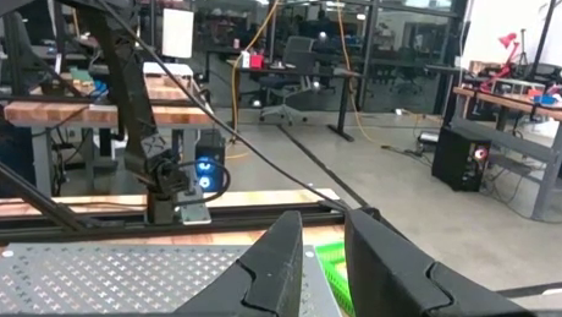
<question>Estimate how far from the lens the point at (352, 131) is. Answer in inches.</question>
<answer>201.8</answer>
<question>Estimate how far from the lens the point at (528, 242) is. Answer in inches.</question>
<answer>103.4</answer>
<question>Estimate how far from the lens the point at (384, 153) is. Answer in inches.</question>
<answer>168.8</answer>
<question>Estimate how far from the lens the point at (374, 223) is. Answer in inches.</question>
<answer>3.7</answer>
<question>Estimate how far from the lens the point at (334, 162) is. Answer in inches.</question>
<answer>152.7</answer>
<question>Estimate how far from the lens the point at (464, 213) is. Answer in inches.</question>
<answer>118.4</answer>
